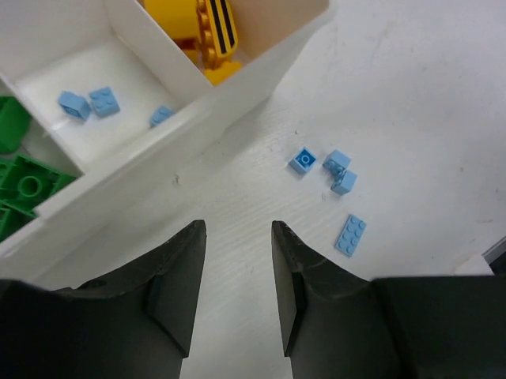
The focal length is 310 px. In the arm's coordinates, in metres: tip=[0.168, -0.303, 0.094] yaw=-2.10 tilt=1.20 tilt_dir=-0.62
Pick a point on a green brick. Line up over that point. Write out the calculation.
Green brick: pixel (14, 118)
Where the gripper would land: (223, 249)
Offset right in the image ≈ -0.140 m
Offset up in the image ≈ 0.077 m
Image right, in the arm's axes = (cos(yaw), sin(yaw)) = (cos(-2.10), sin(-2.10)) = (-0.505, -0.863)
Image up, in the arm's axes = (-sin(yaw), cos(yaw)) = (0.863, -0.505)
Move = offset right × image right + offset up × image up = -0.140 × (-0.505, -0.863) + 0.077 × (0.863, -0.505) = (0.137, 0.082) m
Target = tip + move = (0.168, -0.303) + (0.137, 0.082) = (0.305, -0.221) m
Distance to move = √(0.137² + 0.082²) = 0.160 m
Lined up before the move (within 0.02 m)? 0.160 ≥ 0.02, so no
